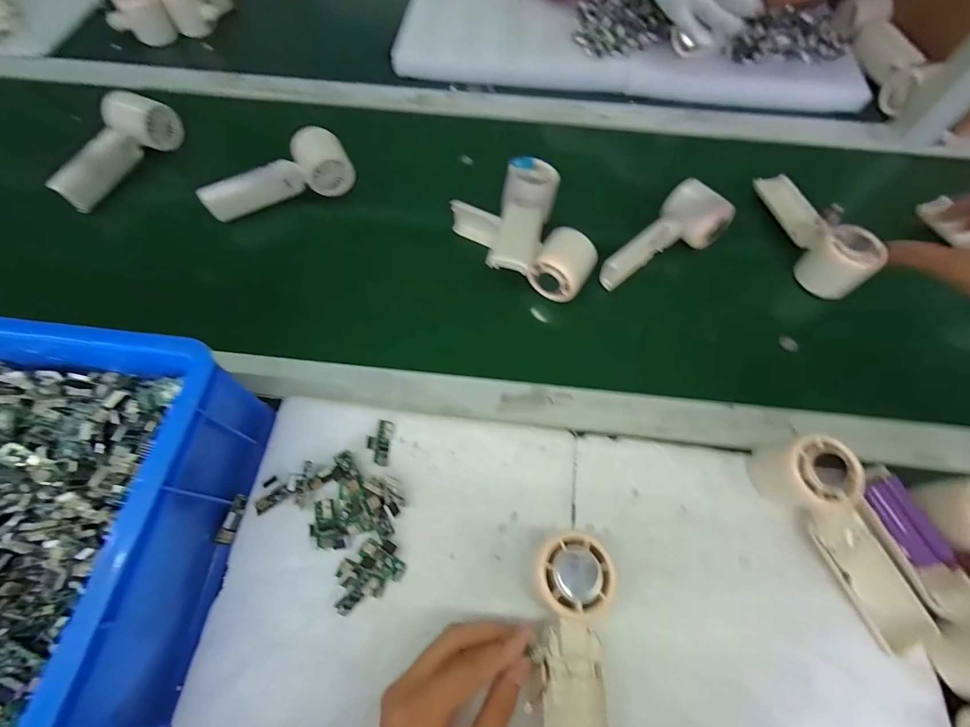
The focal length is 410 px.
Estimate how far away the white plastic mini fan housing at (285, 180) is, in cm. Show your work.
Endpoints: (213, 217), (341, 142)
Real size ≈ 17.8 cm
Size in the image = √((341 - 213)² + (217 - 142)²) = 148 px
Depth = focal length × real size / size in the image = 410 × 17.8 / 148 = 49.3 cm
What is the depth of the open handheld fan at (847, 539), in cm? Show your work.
Endpoints: (781, 441), (932, 635)
Real size ≈ 19.1 cm
Size in the image = √((932 - 781)² + (635 - 441)²) = 246 px
Depth = focal length × real size / size in the image = 410 × 19.1 / 246 = 31.8 cm
